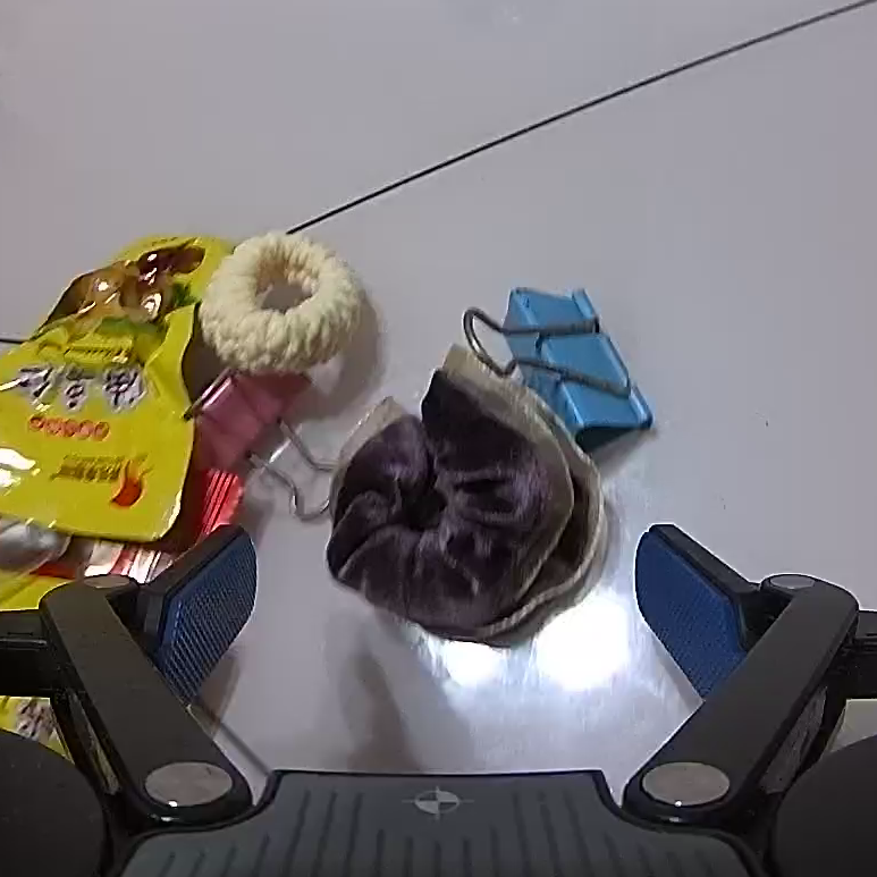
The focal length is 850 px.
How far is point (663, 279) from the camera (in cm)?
22.7
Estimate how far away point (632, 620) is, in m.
0.189
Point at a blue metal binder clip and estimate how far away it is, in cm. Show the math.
Position in the image: (561, 347)
Opposite edges: (512, 291), (598, 446)
Apparent size = √((598 - 512)² + (446 - 291)²) = 177 px
Physical size ≈ 4.4 cm
Depth = focal length × physical size / apparent size = 850 × 4.4 / 177 = 21.1 cm
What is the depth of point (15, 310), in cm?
28.3
